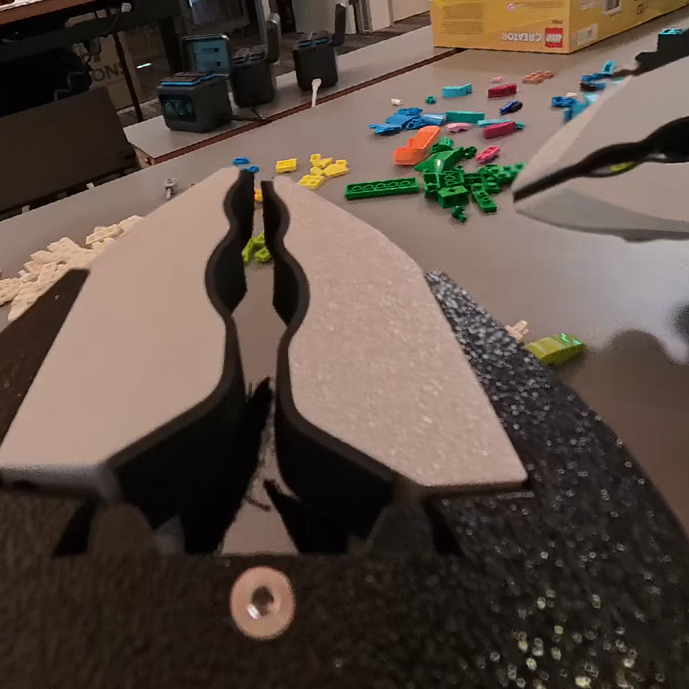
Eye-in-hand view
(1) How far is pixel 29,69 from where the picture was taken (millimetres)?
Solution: 1425 millimetres
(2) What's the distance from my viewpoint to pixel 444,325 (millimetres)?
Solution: 89 millimetres
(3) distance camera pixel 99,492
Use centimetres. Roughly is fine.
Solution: 6 centimetres
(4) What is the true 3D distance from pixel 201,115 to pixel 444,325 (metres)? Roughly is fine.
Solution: 0.51 metres
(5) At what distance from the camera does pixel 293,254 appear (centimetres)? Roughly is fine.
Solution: 10 centimetres
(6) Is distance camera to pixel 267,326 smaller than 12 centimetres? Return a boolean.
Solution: false
